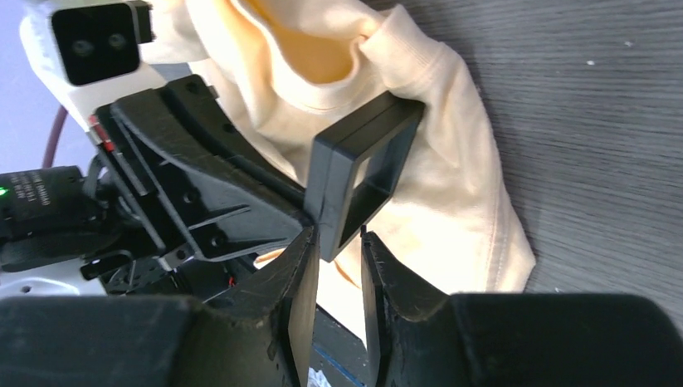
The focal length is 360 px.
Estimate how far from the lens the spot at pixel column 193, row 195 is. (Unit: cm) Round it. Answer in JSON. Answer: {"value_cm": 20}
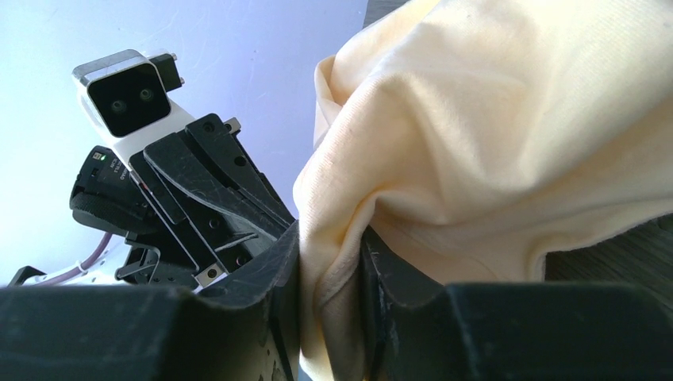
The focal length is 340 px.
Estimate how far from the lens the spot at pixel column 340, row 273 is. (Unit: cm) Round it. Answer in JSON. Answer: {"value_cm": 11}
